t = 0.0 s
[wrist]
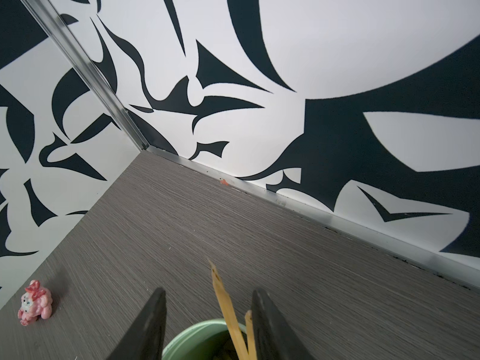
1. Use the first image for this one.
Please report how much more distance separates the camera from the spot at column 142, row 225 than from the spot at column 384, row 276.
11.8 cm
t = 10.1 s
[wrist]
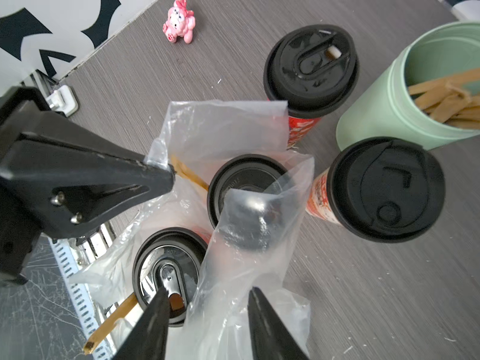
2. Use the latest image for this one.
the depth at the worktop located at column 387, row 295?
34.2 cm
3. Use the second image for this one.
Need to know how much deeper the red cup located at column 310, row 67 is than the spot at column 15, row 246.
11.2 cm
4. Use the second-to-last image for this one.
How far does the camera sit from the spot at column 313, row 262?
31.1 cm
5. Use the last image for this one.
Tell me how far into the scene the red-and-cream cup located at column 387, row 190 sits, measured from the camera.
18.3 cm
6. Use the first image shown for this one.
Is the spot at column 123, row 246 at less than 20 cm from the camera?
Nope
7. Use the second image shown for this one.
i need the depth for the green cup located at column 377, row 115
26.0 cm
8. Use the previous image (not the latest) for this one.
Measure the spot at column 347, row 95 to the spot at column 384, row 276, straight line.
22.2 cm
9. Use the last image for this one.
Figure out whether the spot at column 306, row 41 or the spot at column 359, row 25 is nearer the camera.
The spot at column 306, row 41
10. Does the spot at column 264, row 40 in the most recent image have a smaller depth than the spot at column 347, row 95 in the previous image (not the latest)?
Nope
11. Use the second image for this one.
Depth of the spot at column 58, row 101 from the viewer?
40.1 cm
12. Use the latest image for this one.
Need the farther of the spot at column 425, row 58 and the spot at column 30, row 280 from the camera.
The spot at column 30, row 280
